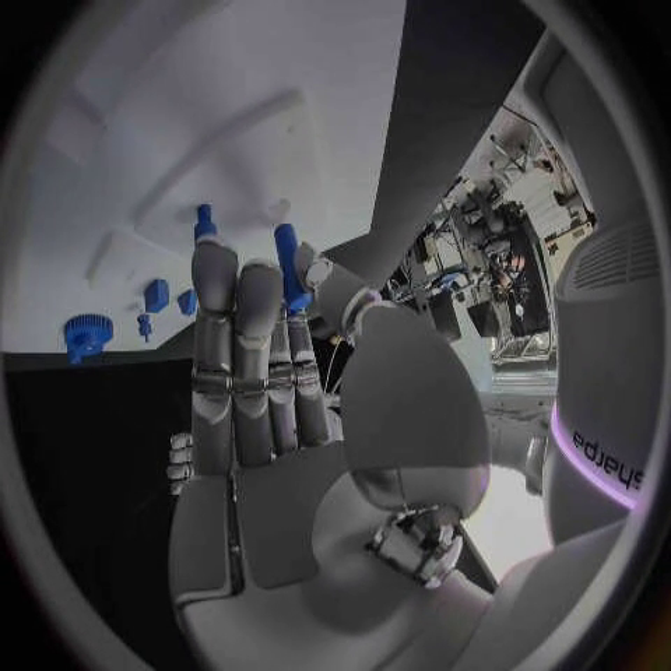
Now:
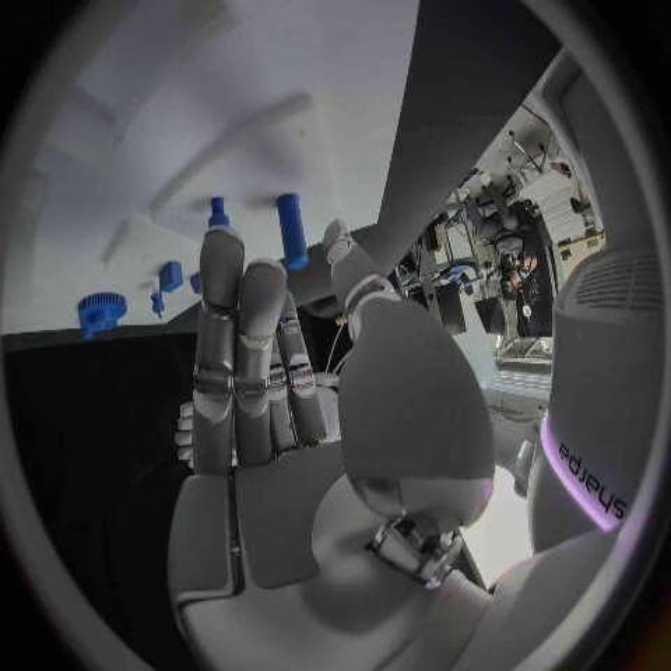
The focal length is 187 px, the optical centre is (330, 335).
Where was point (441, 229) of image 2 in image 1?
[429, 240]
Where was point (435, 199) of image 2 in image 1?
[426, 204]
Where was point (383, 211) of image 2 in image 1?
[375, 221]
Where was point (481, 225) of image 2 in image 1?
[468, 232]
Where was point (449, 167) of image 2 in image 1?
[440, 167]
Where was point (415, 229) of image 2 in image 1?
[406, 240]
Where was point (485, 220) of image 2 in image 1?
[472, 226]
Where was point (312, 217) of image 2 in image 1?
[303, 228]
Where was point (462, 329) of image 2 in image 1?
[457, 336]
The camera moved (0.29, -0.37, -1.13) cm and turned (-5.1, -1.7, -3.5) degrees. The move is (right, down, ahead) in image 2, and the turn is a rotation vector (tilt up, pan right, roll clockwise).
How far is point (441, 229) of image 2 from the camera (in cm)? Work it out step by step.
Same point in image 1: (429, 240)
Lens distortion: too large to triangulate
Estimated depth ≈ 105.4 cm
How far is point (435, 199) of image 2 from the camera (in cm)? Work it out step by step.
Same point in image 1: (426, 204)
Lens distortion: too large to triangulate
Estimated depth ≈ 18.7 cm
